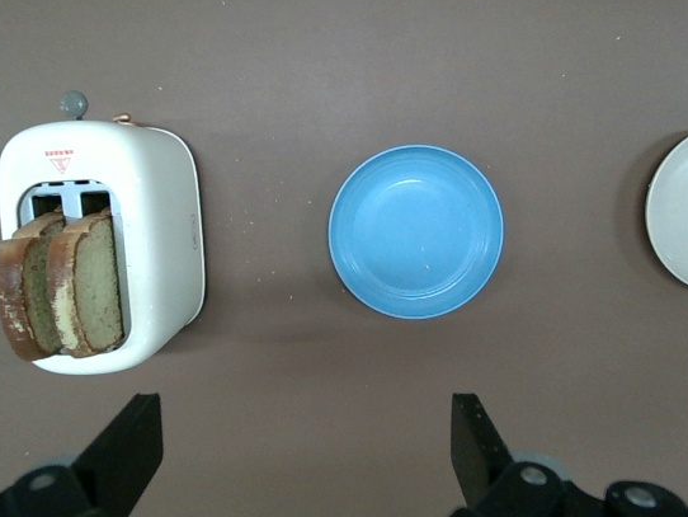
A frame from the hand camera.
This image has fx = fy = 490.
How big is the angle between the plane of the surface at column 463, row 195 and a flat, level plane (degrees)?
around 13 degrees

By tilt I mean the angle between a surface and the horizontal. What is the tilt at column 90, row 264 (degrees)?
around 89 degrees

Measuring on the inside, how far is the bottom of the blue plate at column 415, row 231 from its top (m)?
around 0.017 m

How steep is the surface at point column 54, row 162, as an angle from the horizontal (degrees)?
around 5 degrees

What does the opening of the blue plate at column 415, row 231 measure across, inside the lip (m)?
around 0.187 m

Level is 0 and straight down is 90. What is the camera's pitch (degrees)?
around 80 degrees

